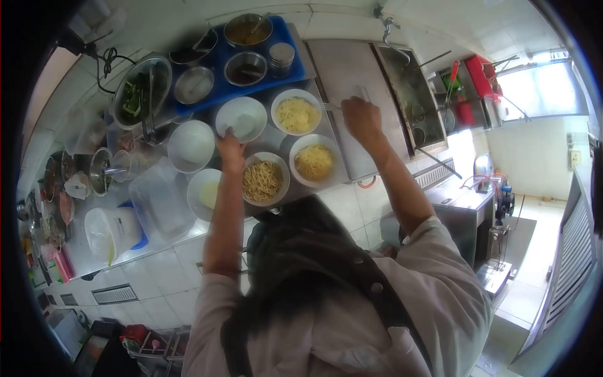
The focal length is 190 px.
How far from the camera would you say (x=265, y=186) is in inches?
21.41

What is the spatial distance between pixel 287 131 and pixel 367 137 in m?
0.266

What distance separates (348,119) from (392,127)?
0.436m

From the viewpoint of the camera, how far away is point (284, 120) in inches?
21.82

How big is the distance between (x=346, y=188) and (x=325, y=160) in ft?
3.604

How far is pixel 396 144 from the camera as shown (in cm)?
74.7

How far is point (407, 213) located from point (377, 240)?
1504mm

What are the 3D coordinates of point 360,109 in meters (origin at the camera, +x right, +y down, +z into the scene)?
(0.106, -0.180, 0.391)

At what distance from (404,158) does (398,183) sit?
1.472 feet

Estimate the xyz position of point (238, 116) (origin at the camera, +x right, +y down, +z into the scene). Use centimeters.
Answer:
(-22.8, -23.0, 53.4)

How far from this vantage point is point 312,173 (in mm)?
578

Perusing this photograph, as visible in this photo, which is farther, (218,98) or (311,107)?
(311,107)

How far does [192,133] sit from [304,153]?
34.7 centimetres

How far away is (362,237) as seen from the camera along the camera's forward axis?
1.735 meters

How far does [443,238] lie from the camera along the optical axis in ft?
0.971

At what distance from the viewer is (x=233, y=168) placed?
412mm

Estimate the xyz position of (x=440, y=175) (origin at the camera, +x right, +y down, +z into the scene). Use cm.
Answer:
(164.4, -19.5, 208.7)

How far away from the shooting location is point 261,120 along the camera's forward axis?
21.78 inches

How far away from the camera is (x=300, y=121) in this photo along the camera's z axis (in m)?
0.557
